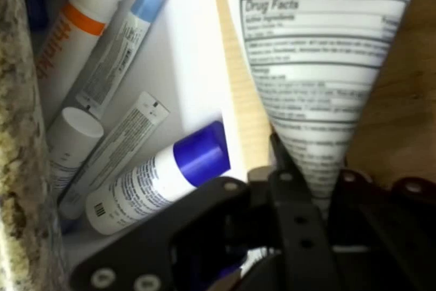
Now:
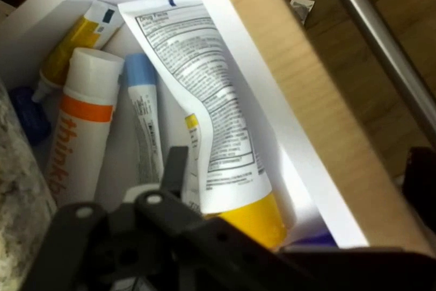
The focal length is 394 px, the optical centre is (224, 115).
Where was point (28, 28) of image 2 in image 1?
out of view
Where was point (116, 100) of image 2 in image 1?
[110, 20]
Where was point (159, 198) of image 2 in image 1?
on the gripper
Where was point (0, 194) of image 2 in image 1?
[2, 71]
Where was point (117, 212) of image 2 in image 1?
on the gripper
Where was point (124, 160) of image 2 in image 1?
[101, 71]
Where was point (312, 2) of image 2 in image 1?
out of view
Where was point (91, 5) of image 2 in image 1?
out of view
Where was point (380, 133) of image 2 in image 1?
hidden
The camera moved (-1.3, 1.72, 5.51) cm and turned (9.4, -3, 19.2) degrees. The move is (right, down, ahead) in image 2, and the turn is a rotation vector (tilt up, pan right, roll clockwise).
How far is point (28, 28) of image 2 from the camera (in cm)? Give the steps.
In image 1: out of view, so can't triangulate
Estimated depth ≈ 23.3 cm
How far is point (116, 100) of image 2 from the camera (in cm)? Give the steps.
In image 1: (110, 20)
Lens distortion: small
Without the rotation = (110, 20) rotated by (-9.4, 3, -19.2) degrees = (120, 124)
Disparity in y = 124 - 100 = 24 px
Pixels from centre = 124 - 115 = 9 px
Depth = (focal length * move down - pixels from centre * move ahead) / disparity = (394 * 1.72 - 9 * 5.51) / 24 = (677.68 - 49.59) / 24 = 628.09 / 24 = 26.2 cm
